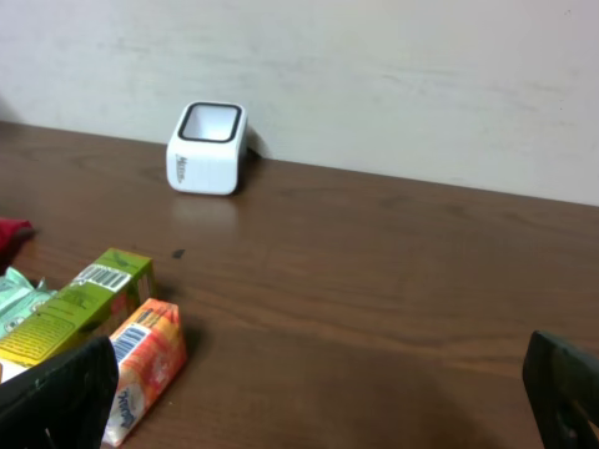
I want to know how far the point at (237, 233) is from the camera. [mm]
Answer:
~443 mm
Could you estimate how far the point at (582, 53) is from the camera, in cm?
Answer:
~47.1 cm
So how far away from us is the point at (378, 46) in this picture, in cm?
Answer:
~51.7 cm
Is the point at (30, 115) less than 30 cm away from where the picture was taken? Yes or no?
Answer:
no
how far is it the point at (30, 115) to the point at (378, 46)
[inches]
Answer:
~22.7 in
